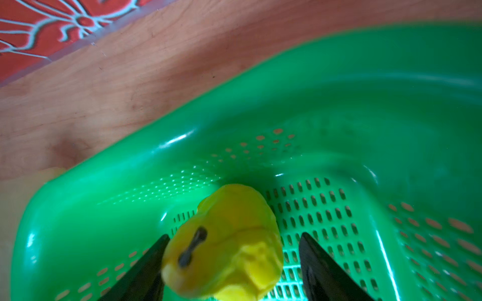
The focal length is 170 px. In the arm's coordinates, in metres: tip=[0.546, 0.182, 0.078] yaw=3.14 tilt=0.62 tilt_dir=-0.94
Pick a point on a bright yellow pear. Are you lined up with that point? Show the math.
Bright yellow pear: pixel (227, 242)
Where the gripper would land if lowered vertically: (236, 242)
Gap right in the image ~ 0.000 m
Gap up in the image ~ 0.004 m
Image right, in the arm's axes = (cos(yaw), sin(yaw)) = (cos(3.14), sin(3.14)) = (-1.000, 0.002)
Image up, in the arm's axes = (-sin(yaw), cos(yaw)) = (-0.002, -1.000)
Move = gap right * image right + gap up * image up = 0.000 * (-1.000, 0.002) + 0.004 * (-0.002, -1.000) = (0.000, -0.004) m
Target = tip + move = (0.546, 0.182) + (0.000, -0.004) = (0.546, 0.178) m
Distance to move = sqrt(0.000**2 + (-0.004)**2) = 0.004 m
Lined up (within 0.02 m)? 0.004 < 0.02, so yes
